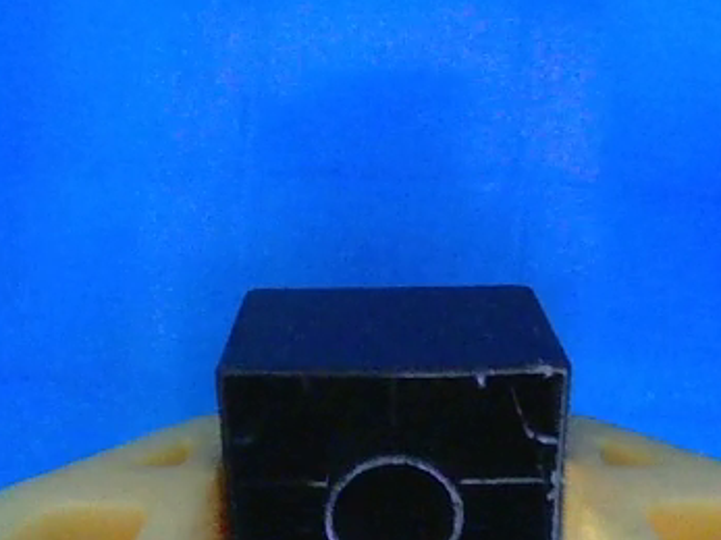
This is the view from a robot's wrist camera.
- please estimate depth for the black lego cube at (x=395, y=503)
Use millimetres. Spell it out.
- seventy-seven millimetres
